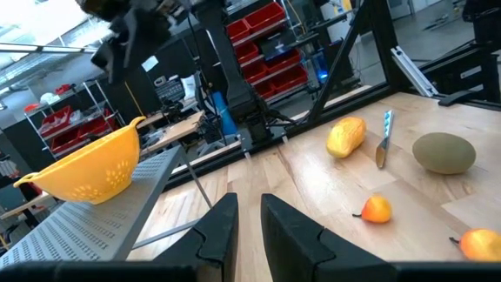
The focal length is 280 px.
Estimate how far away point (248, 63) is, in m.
4.523
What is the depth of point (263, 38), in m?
4.425
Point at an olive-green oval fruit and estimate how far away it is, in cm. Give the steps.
Pixel: (444, 152)
Edge pixels: (444, 133), (444, 173)
Span in pixels = 173 - 133 = 40 px
Real span: about 5.2 cm
Depth = focal length * real span / span in pixels = 280 * 5.2 / 40 = 36.4 cm
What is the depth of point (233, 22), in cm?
437.6
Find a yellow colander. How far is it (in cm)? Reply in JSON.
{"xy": [88, 177], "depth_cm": 34.1}
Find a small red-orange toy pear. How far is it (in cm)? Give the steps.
Pixel: (376, 213)
Edge pixels: (367, 220), (387, 201)
Span in pixels = sqrt((387 - 367)^2 + (220 - 201)^2) = 28 px
Real span: about 3.3 cm
Depth = focal length * real span / span in pixels = 280 * 3.3 / 28 = 33.0 cm
